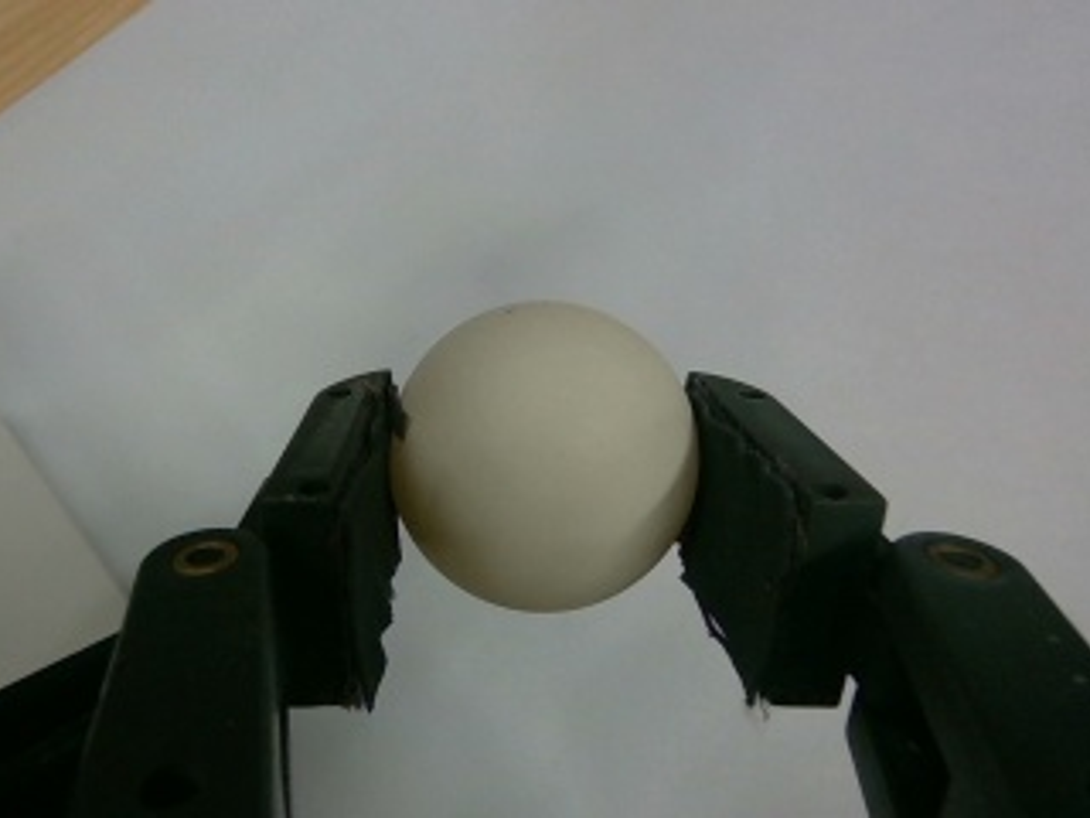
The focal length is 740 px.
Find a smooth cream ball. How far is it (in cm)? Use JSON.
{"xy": [543, 458], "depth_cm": 8.7}
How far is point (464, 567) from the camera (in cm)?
9.2
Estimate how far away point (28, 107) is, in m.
0.288
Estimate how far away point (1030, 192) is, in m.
0.253
